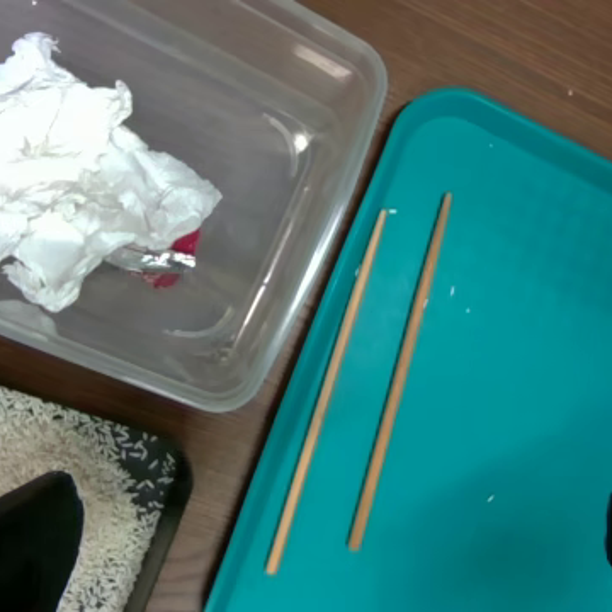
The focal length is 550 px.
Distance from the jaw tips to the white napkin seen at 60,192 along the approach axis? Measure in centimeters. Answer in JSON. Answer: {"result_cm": 19.8}
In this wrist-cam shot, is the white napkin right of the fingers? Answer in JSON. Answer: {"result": false}
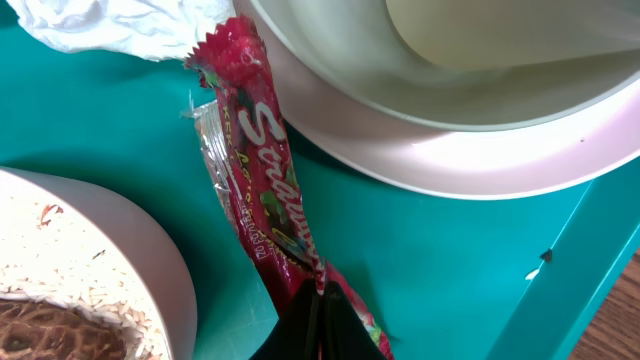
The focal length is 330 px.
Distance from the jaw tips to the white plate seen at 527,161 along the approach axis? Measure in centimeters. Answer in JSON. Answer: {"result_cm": 3.2}
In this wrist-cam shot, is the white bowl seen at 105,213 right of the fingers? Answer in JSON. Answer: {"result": false}
